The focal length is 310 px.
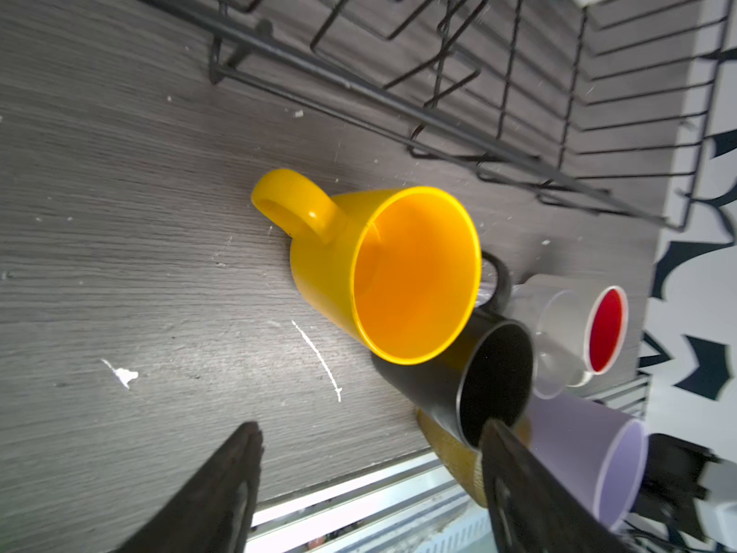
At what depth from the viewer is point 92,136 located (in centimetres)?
15.0

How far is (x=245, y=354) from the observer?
20.8 cm

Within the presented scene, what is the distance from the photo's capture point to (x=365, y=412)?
270 mm

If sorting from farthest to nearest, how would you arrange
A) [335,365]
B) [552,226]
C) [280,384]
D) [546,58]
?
[552,226], [546,58], [335,365], [280,384]

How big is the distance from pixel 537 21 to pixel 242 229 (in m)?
0.341

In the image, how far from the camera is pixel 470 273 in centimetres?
16.9

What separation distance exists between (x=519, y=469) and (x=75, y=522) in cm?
23.8

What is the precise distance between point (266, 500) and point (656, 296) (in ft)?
2.553

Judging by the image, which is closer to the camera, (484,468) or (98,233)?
(484,468)

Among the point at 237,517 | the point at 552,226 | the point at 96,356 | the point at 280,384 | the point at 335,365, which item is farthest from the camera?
the point at 552,226

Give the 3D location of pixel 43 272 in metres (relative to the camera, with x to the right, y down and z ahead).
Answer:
(-0.159, -0.002, 0.150)

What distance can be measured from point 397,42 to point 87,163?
207mm

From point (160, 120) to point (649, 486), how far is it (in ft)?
1.868

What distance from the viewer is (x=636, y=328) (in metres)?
0.573

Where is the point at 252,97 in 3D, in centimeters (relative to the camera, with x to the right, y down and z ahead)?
(-7.0, -10.1, 18.3)

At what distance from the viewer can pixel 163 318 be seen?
0.180m

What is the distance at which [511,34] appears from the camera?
0.282 m

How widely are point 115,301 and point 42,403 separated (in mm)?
57

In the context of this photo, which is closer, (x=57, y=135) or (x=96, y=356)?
(x=57, y=135)

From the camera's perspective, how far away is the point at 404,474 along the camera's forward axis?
307 millimetres

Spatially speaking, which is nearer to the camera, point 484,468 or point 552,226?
point 484,468

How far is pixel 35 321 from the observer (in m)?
0.152

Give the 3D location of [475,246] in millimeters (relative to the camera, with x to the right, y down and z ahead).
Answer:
(57, -15, 163)
